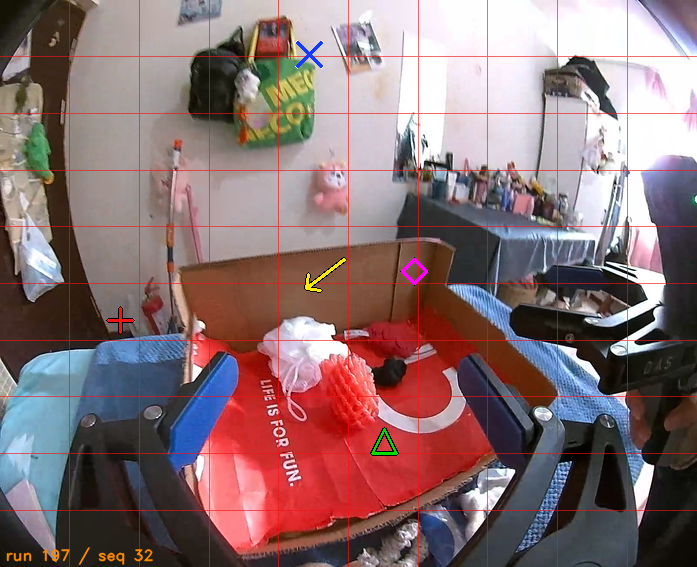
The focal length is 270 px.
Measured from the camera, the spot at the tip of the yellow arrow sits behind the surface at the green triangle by 9.5 cm.
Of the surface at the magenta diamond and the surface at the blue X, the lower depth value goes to the surface at the magenta diamond.
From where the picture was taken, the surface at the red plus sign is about 115.7 cm away.
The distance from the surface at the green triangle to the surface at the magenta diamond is 24.1 cm.
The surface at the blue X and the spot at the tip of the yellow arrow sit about 116.7 cm from each other.
